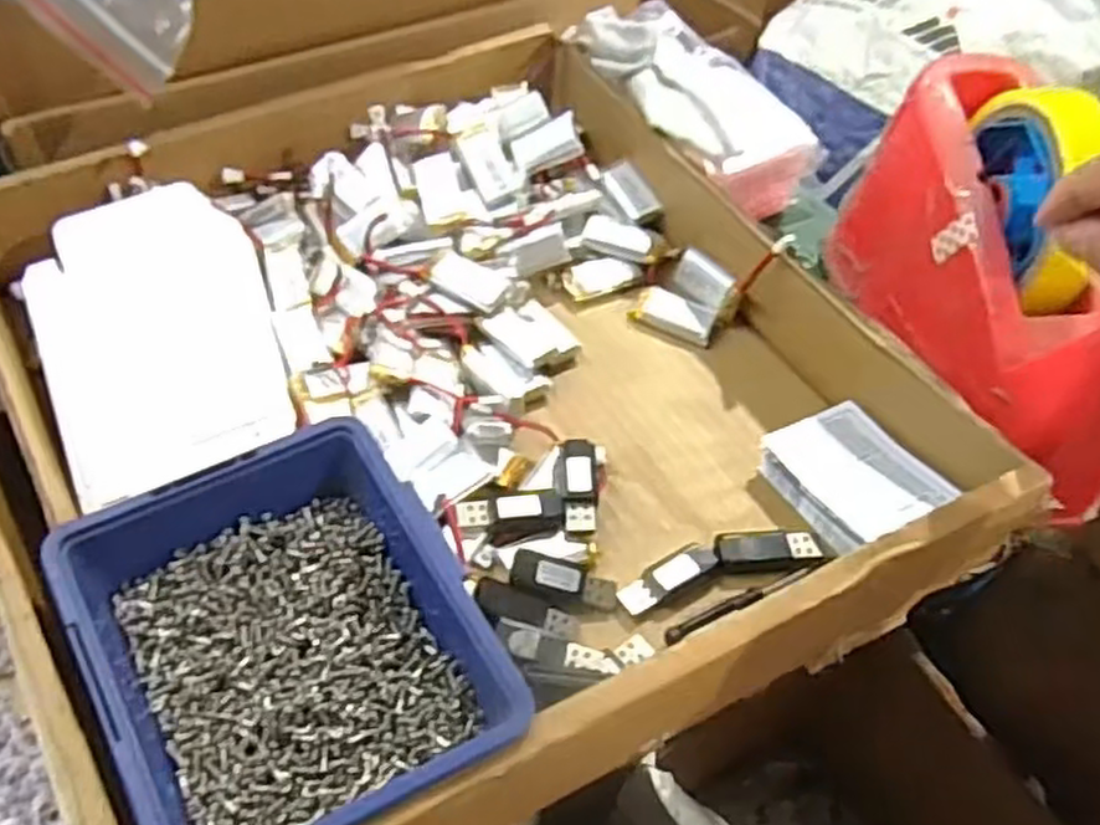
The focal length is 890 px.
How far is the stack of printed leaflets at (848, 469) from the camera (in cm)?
39.0
